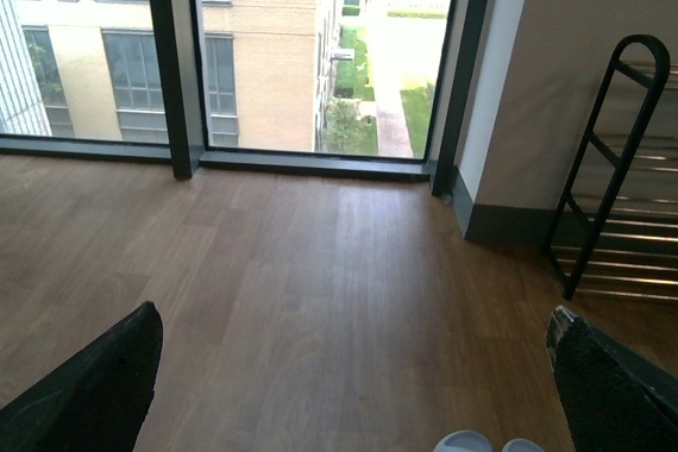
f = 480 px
As the gripper's camera sees it, which way, up or down, to aim at the rack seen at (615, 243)? Answer in a sentence.
From the wrist cam's viewpoint, getting the tool on the rack means going up.
State the lateral offset of the rack with respect to the gripper tips. Answer in a sentence.
The lateral offset of the rack from the gripper fingertips is 55 millimetres to the right.
